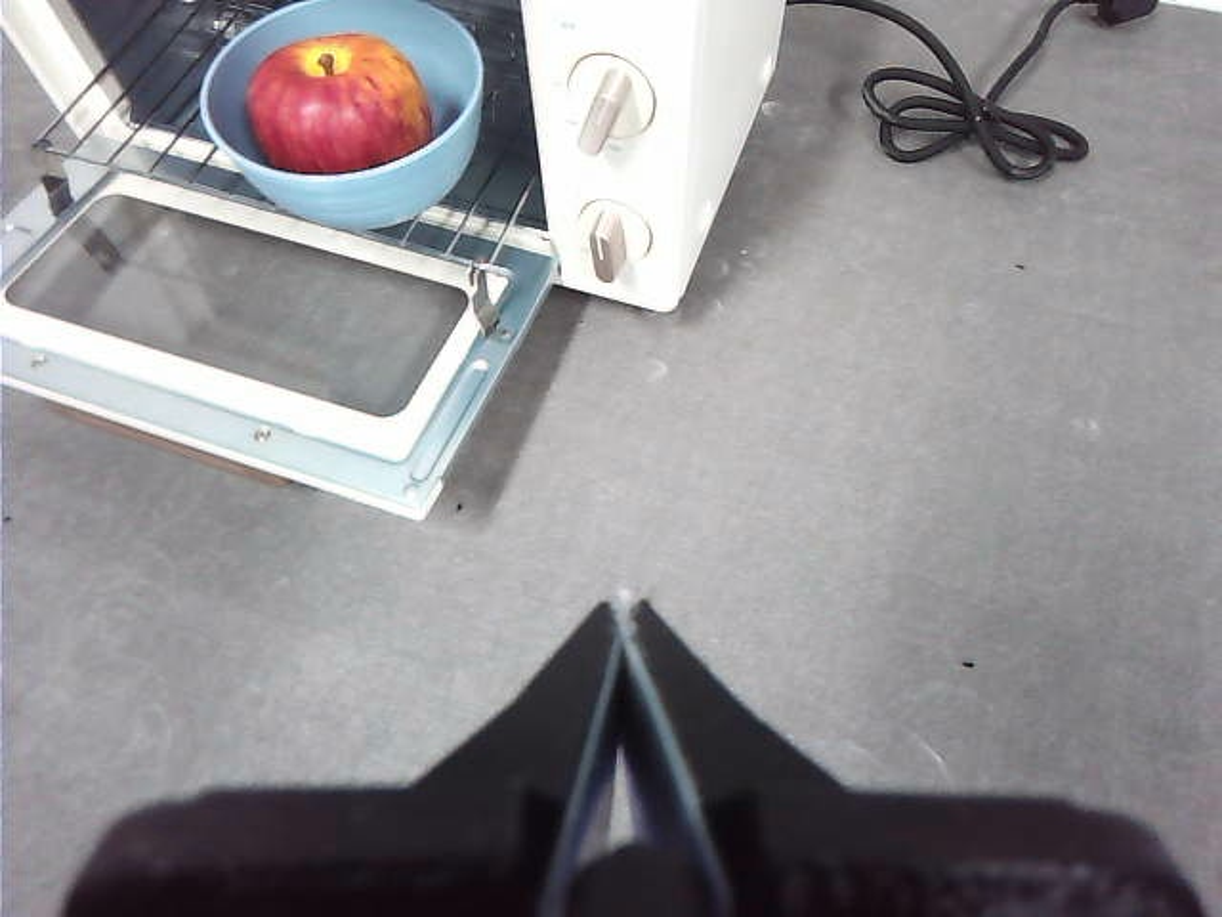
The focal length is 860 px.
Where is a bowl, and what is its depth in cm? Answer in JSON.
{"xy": [384, 188], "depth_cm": 35.4}
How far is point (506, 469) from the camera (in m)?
0.442
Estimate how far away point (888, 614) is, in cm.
40.2
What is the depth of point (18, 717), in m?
0.377
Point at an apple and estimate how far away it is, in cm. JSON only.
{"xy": [340, 106], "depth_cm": 35.2}
